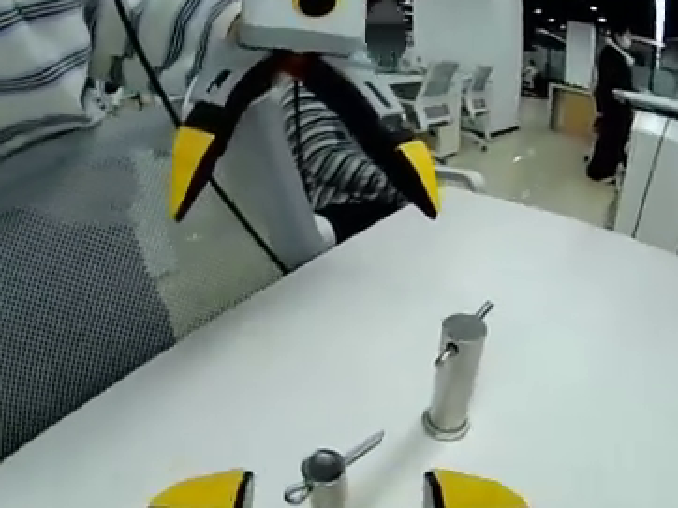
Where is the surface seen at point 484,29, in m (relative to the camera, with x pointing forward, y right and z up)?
(3.997, 1.742, 2.732)

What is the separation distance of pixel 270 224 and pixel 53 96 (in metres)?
0.21

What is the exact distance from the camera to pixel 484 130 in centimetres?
399.8

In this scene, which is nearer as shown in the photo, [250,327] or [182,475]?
[182,475]

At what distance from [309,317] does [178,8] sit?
283 millimetres

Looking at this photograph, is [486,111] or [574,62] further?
[574,62]

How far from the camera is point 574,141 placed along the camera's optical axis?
443.1 cm

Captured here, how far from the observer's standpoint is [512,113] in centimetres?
457.9

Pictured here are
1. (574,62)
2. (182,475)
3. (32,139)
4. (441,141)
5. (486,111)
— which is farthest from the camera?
(574,62)

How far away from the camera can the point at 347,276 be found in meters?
0.32

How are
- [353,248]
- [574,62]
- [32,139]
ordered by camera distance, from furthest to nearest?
[574,62]
[353,248]
[32,139]

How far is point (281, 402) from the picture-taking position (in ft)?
0.69

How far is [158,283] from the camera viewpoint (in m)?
0.29

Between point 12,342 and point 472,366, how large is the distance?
300 mm

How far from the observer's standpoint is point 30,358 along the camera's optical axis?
0.722 feet

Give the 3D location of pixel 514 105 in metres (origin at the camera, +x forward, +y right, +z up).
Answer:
(4.551, 2.256, 1.958)

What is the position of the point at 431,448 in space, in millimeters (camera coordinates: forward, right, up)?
(175, 47, -94)

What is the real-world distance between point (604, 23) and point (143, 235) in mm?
6339

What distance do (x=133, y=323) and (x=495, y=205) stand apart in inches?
15.89

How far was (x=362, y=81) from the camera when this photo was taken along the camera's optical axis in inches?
9.65

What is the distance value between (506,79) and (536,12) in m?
1.65

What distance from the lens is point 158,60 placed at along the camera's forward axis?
293mm
